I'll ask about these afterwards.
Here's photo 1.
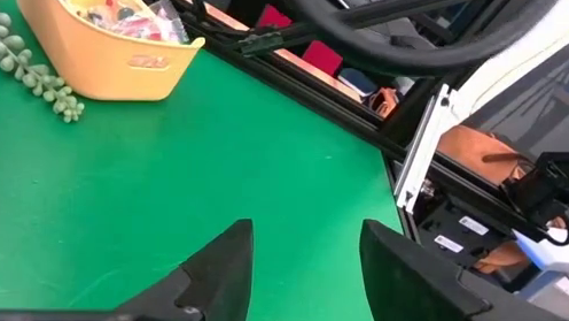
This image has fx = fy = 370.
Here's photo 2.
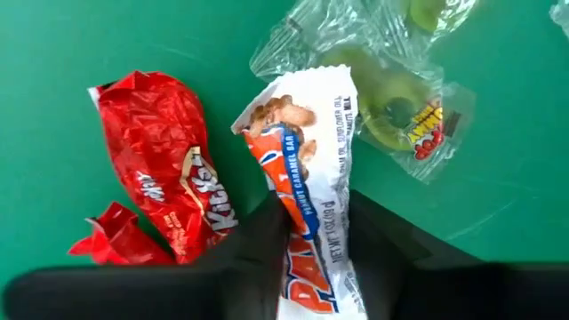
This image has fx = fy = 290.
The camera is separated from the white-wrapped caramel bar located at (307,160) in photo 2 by 7.9 cm.
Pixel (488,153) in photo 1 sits 108.4 cm from the camera.
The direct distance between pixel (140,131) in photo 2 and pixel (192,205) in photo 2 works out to 2.7 cm.
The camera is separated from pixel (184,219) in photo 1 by 22.4 cm.
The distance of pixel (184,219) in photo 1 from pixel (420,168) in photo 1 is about 28.5 cm.
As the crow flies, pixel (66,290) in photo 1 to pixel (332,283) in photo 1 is 16.3 cm.
